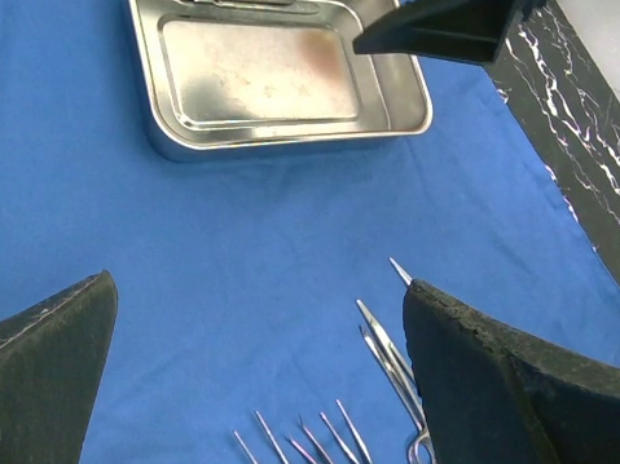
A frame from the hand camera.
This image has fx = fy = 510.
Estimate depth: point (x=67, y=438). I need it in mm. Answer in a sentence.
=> Point (x=67, y=438) appears at a camera distance of 111 mm.
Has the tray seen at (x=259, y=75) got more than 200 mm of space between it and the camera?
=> Yep
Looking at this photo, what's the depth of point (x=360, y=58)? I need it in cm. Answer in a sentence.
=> The depth of point (x=360, y=58) is 46.4 cm.
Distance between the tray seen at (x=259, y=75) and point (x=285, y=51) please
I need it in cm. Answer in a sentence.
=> distance from the tray seen at (x=259, y=75) to point (x=285, y=51) is roughly 3.9 cm
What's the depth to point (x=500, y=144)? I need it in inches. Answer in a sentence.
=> Measured from the camera, point (x=500, y=144) is 21.0 in away.
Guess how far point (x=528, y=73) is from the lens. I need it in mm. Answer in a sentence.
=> Point (x=528, y=73) appears at a camera distance of 609 mm.
